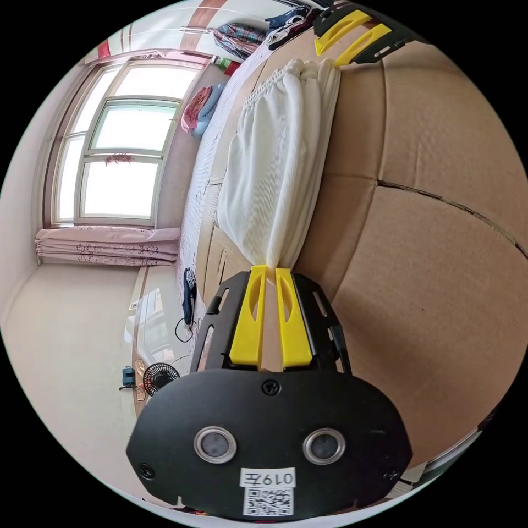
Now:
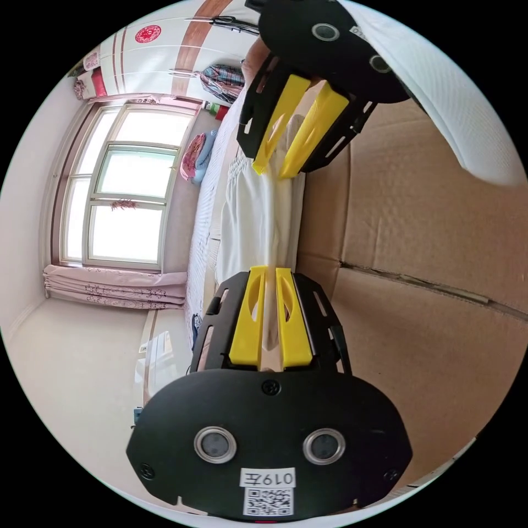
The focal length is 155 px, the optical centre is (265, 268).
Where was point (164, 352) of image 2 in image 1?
[155, 310]
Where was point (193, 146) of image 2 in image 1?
[197, 98]
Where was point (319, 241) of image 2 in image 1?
[351, 161]
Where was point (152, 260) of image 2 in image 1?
[145, 216]
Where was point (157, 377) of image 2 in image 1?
[146, 335]
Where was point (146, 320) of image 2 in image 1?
[137, 277]
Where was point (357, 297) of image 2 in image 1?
[398, 216]
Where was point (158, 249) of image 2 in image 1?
[152, 203]
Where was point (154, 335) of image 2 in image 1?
[145, 293]
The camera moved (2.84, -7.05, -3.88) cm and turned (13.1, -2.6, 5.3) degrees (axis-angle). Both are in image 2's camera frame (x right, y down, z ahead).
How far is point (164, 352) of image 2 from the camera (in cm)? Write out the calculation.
In image 1: (155, 310)
Lens distortion: too large to triangulate
Depth by eye ≈ 155.5 cm
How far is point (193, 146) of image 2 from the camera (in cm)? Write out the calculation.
In image 1: (197, 98)
Lens distortion: too large to triangulate
Depth by eye ≈ 195.6 cm
